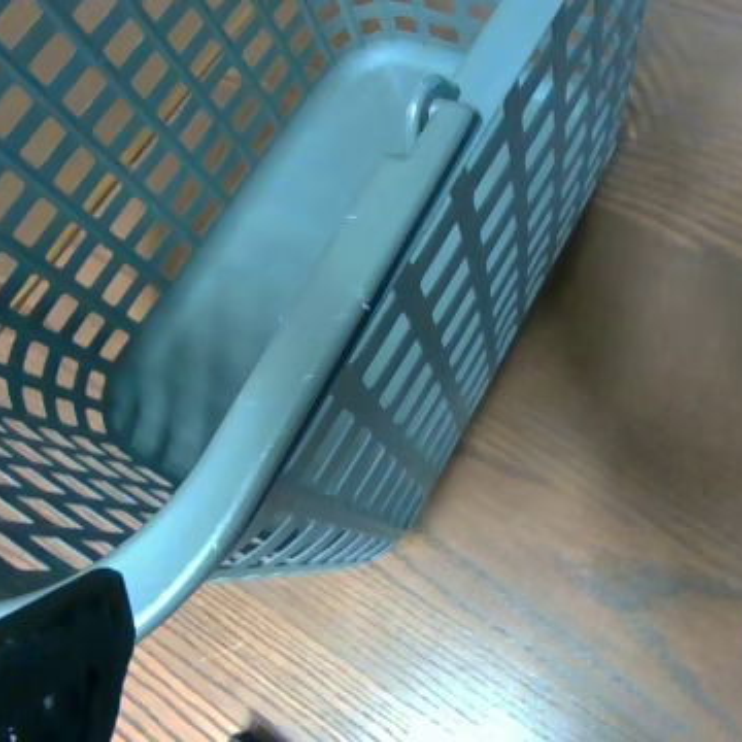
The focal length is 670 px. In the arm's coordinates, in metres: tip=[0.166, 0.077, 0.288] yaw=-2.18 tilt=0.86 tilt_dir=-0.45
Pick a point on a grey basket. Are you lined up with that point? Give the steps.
Grey basket: at (176, 223)
Spot straight below the gripper: (539, 639)
Error right in the image: about -0.224 m
Error up in the image: about 0.252 m
Image right, in the arm's axes = (cos(yaw), sin(yaw)) = (cos(-2.18), sin(-2.18)) = (-0.572, -0.820)
Image up, in the arm's axes = (-sin(yaw), cos(yaw)) = (0.820, -0.572)
Move = error right * image right + error up * image up = -0.224 * (-0.572, -0.820) + 0.252 * (0.820, -0.572) = (0.335, 0.040) m
Goal = tip + move = (0.166, 0.077) + (0.335, 0.040) = (0.501, 0.117) m
Distance to move = sqrt(0.335^2 + 0.040^2) = 0.337 m
Lined up (within 0.02 m)? 0.337 >= 0.02, so no
